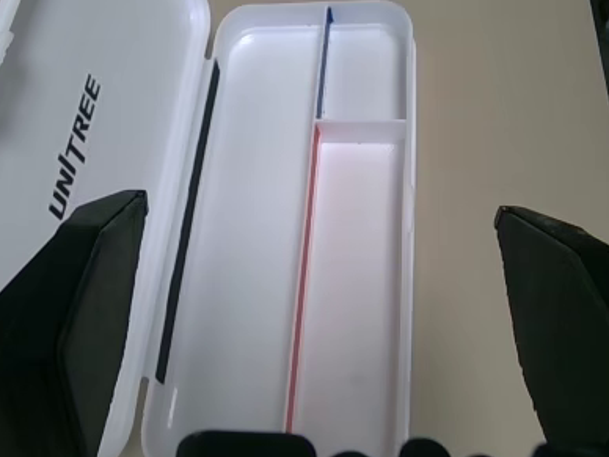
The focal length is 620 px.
Input: Which is farther away in this picture, the surface at (444,358) or the surface at (162,79)?
A: the surface at (444,358) B: the surface at (162,79)
Output: B
Input: Which is farther away in this picture, the surface at (71,256) or the surface at (157,135)?
A: the surface at (71,256) B: the surface at (157,135)
Output: B
Input: Let me know whether the white case seen at (242,258) is farther from the camera than 20 in.
A: No B: Yes
Output: A
Input: Find the distance between the surface at (393,288) and the camera.
A: 8.8 in B: 4.2 in
Output: A
Input: Depth to the surface at (470,217), please.
A: 3.8 in B: 9.2 in C: 5.9 in
Output: B
